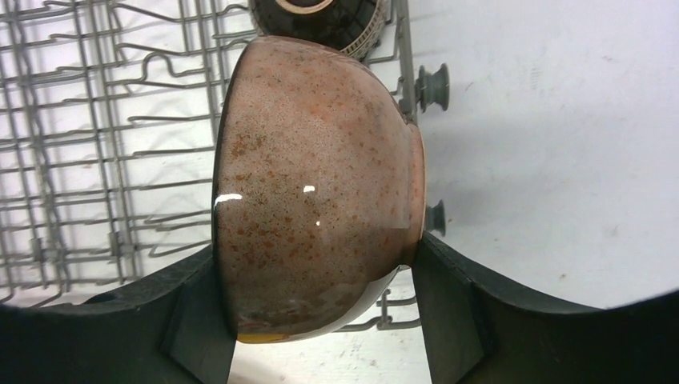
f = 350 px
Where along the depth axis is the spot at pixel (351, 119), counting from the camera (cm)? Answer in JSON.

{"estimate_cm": 10.2}

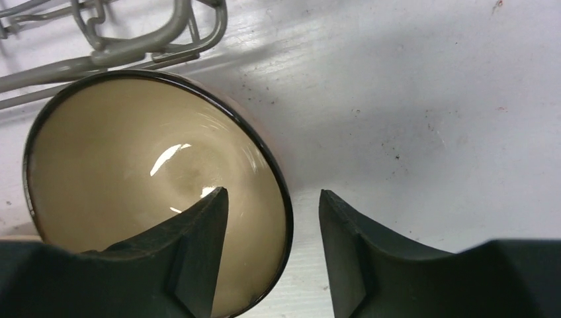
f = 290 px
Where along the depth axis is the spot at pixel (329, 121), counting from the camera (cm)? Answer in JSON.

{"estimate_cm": 17.0}

